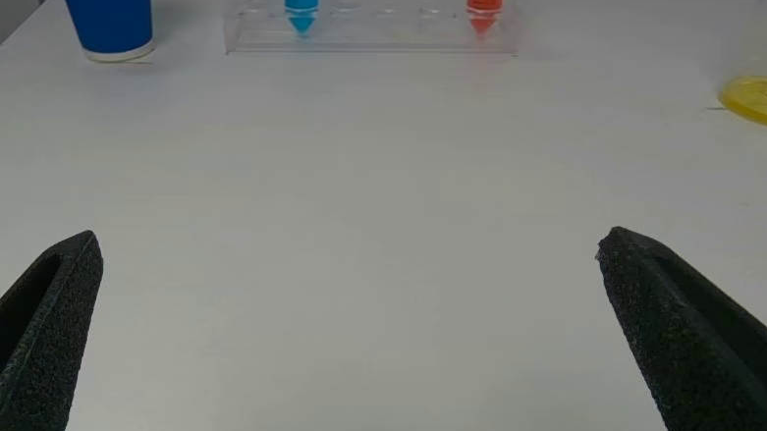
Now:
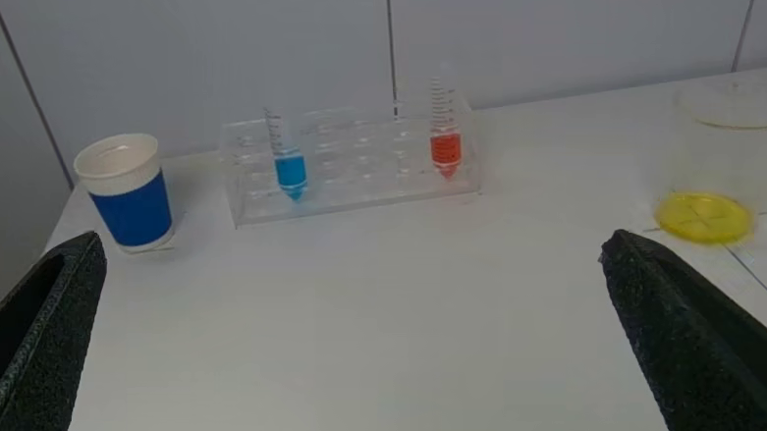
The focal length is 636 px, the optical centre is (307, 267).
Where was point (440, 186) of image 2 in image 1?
[470, 40]
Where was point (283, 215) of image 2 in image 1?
[285, 46]
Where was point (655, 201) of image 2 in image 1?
[718, 83]
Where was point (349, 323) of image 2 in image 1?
[348, 150]
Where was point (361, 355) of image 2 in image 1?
[360, 181]
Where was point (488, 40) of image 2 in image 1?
out of view
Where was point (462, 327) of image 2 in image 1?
[485, 169]
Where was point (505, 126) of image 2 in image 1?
[549, 4]
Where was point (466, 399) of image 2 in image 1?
[485, 236]
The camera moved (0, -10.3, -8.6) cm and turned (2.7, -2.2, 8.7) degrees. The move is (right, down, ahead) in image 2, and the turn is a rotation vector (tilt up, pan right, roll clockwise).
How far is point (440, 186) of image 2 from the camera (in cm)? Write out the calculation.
Same point in image 1: (470, 40)
Lens distortion: small
Without the rotation = (470, 40) rotated by (-2.7, 2.2, -8.7) degrees = (459, 48)
Shift in y = 48 - 186 = -138 px
Pixels from centre = 48 - 267 = -219 px
Depth = (focal length * move down - pixels from centre * move ahead) / shift = (636 * (-10.3) - (-219) * (-8.6)) / (-138) = (-6550.8 - 1883.4) / (-138) = -8434.2 / (-138) = 61.1 cm
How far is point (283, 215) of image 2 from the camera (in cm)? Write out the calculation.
Same point in image 1: (285, 46)
Lens distortion: small
Without the rotation = (285, 46) rotated by (-2.7, 2.2, -8.7) degrees = (279, 83)
Shift in y = 83 - 215 = -132 px
Pixels from centre = 83 - 267 = -184 px
Depth = (focal length * move down - pixels from centre * move ahead) / shift = (636 * (-10.3) - (-184) * (-8.6)) / (-132) = (-6550.8 - 1582.4) / (-132) = -8133.2 / (-132) = 61.6 cm
